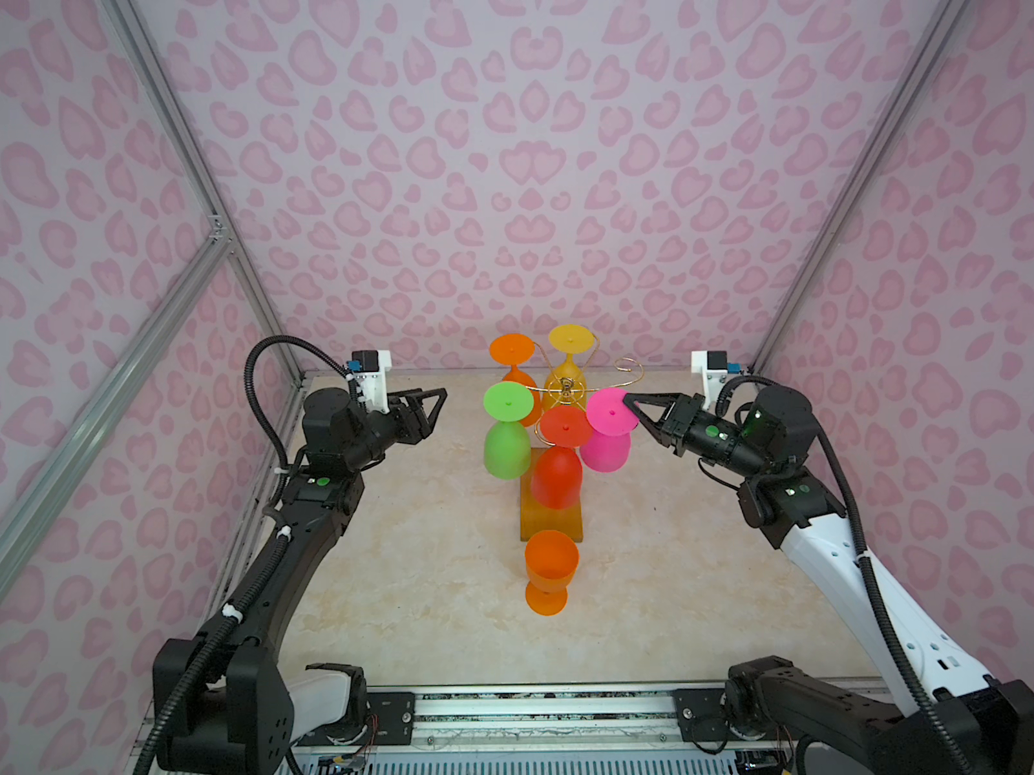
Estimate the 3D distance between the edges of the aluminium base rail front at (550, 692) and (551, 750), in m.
0.076
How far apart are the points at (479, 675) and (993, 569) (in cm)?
77.0
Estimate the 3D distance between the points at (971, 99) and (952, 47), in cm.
9.2
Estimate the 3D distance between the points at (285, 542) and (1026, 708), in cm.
66.2
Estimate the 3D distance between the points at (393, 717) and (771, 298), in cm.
113.1
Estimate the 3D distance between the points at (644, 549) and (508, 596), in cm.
27.7
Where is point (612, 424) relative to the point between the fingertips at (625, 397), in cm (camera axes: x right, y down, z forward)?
-2.2, 3.8, -1.7
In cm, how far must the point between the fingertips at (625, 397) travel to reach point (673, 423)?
9.7
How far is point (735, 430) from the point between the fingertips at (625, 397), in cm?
15.0
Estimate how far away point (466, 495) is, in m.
1.003
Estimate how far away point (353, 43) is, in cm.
74.9
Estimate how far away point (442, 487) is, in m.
1.018
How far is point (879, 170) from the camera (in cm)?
85.7
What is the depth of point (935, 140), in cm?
76.0
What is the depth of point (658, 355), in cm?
123.9
